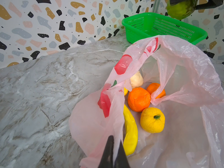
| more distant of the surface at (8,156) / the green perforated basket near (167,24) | The green perforated basket near (167,24). |
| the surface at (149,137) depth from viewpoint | 254 millimeters. |
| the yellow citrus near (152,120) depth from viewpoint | 231 millimeters. |
